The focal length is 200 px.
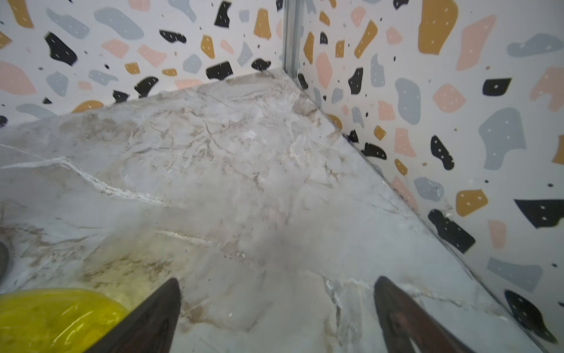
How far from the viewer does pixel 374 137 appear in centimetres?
33.8

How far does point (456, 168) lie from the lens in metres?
0.24

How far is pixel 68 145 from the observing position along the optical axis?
0.30 metres

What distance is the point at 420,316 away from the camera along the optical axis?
0.226ft

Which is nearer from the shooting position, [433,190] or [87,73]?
[433,190]

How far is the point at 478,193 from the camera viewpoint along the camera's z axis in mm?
227

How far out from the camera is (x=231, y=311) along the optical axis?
0.609 ft

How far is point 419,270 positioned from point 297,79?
0.43 m

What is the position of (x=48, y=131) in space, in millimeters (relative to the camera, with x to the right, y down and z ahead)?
(-368, -65, 317)

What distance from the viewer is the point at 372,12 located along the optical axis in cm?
27.7

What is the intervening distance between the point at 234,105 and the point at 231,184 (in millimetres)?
171

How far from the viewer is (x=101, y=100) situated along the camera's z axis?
0.38 meters

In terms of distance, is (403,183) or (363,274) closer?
(363,274)

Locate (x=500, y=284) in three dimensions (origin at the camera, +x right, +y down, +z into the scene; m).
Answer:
(0.267, 0.123, 0.237)

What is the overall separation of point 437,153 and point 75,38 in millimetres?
553

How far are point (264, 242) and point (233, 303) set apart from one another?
61 mm

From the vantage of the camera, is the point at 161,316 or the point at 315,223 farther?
the point at 315,223
